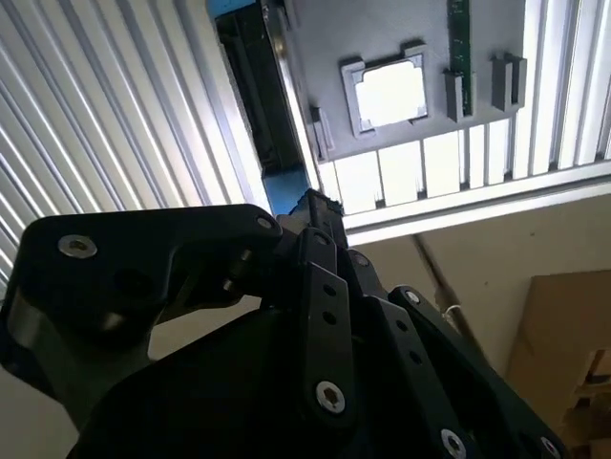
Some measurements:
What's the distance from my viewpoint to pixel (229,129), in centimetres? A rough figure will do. 32 centimetres.
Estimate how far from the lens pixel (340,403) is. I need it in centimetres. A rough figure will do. 7 centimetres.
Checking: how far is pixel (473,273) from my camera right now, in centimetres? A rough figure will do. 108 centimetres.
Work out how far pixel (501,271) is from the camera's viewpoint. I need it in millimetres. 1075 millimetres.
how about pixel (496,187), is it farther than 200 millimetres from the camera Yes.
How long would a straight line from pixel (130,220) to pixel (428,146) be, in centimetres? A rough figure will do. 29 centimetres.
